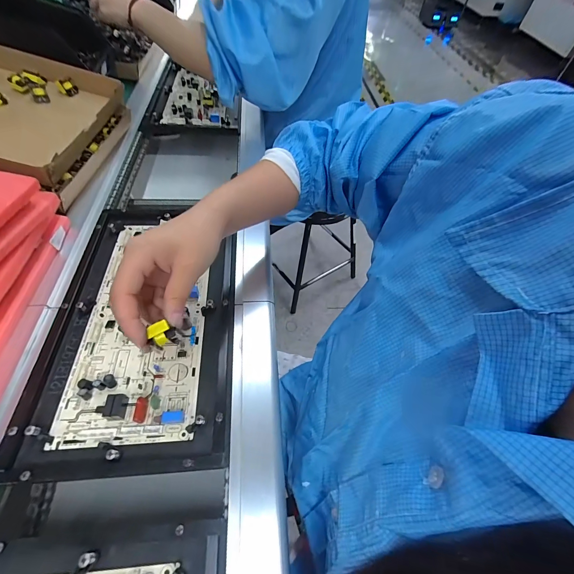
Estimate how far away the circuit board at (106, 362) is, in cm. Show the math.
Opposite edges: (151, 226), (74, 448)
Real size ~ 27.7 cm
Size in the image = sqrt((151 - 74)**2 + (448 - 226)**2) = 235 px
Focal length ~ 300 px
Distance = focal length * real size / size in the image = 300 * 27.7 / 235 = 35.4 cm
